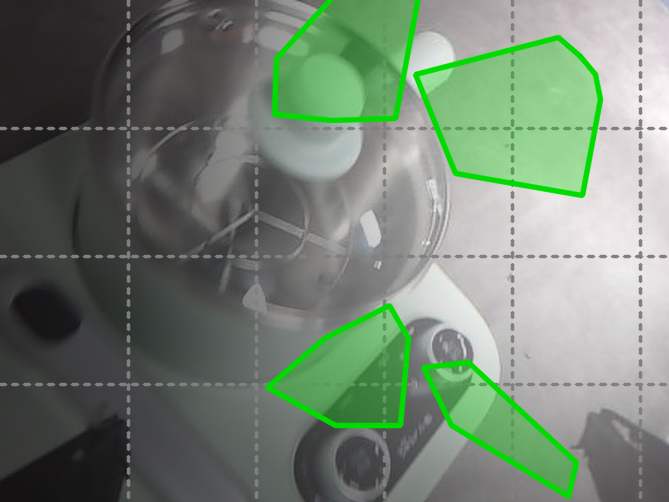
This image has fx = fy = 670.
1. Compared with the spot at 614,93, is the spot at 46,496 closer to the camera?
yes
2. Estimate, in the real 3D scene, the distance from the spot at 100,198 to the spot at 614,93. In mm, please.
approximately 571 millimetres
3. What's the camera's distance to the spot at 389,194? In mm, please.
approximately 328 millimetres
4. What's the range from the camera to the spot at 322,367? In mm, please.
approximately 351 millimetres
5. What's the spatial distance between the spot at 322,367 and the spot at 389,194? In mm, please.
approximately 97 millimetres
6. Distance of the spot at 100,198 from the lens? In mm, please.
approximately 260 millimetres
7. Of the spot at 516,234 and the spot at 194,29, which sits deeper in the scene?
the spot at 516,234
